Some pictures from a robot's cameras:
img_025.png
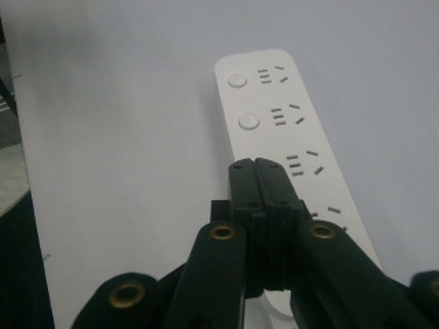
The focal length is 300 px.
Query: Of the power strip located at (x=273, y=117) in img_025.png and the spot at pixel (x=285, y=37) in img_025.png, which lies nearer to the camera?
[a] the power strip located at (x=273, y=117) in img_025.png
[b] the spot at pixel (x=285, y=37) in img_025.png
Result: a
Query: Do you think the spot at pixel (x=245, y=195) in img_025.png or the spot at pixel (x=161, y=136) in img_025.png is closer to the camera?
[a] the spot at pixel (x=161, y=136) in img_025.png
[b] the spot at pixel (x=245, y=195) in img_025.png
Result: b
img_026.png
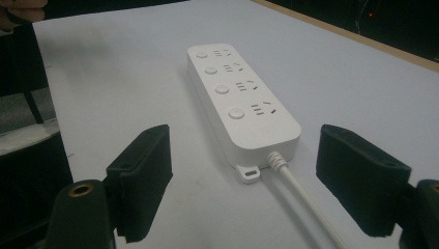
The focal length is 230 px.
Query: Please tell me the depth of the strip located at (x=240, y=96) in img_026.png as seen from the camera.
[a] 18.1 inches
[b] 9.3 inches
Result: b
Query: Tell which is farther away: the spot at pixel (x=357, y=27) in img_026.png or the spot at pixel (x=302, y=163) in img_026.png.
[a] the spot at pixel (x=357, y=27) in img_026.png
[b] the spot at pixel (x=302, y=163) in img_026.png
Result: a
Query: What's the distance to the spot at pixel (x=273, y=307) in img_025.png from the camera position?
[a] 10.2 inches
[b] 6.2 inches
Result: b
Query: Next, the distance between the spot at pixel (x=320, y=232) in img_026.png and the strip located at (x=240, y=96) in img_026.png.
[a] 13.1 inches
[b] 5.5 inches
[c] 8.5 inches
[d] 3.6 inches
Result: b
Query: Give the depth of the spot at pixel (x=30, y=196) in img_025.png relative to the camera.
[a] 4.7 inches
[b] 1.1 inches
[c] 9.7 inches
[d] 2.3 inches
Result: c
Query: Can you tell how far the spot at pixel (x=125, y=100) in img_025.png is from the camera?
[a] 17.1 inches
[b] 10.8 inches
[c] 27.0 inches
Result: b
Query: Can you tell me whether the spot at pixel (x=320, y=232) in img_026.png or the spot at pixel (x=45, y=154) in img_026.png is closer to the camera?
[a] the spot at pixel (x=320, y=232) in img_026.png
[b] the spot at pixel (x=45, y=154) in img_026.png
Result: a
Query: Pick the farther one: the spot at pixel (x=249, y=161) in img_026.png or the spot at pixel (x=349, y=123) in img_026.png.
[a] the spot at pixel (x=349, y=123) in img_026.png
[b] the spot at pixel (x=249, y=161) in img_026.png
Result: a
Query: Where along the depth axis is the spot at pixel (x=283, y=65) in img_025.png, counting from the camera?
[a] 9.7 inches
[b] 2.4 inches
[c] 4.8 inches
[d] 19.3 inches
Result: a
